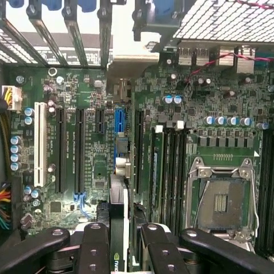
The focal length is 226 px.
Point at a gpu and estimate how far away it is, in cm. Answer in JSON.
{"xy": [119, 220], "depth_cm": 13.0}
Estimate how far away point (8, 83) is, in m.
0.235
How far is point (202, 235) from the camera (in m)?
0.098
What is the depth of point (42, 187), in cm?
24.1
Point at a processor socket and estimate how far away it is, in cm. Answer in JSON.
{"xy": [223, 199], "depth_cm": 24.8}
